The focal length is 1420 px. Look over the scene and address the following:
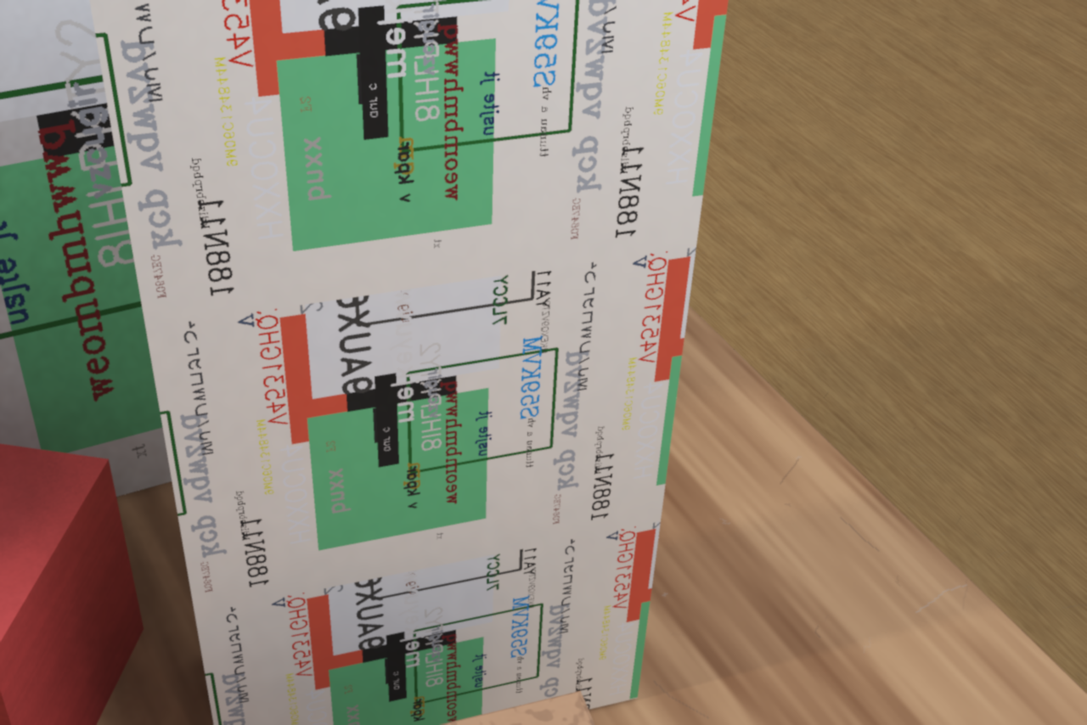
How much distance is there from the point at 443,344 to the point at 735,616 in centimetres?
12.7

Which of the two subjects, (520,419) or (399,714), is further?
(399,714)

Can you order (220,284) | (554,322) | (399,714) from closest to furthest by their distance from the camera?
(220,284), (554,322), (399,714)

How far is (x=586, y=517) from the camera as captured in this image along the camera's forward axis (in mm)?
260

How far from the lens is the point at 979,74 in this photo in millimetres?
2570

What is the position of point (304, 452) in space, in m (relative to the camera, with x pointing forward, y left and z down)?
(0.229, 0.039, 0.015)

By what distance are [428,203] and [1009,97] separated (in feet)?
8.16

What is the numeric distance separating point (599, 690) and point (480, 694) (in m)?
0.03

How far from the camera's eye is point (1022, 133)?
2404 millimetres

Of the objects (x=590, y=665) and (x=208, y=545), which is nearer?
(x=208, y=545)

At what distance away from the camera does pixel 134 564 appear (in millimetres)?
325

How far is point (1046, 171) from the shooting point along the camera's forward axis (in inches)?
90.95

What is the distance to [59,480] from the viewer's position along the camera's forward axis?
10.76 inches

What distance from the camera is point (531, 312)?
226 mm

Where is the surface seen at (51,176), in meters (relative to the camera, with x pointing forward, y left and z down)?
(0.284, 0.099, -0.037)

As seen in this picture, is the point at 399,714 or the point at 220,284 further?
the point at 399,714

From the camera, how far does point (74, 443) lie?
0.33m

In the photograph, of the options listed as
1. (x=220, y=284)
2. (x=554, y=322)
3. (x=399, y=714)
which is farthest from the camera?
(x=399, y=714)

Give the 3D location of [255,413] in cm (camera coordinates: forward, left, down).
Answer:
(22.1, 4.5, 0.8)

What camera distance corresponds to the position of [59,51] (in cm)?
27.0

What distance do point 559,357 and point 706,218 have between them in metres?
1.95

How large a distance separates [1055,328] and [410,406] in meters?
1.89
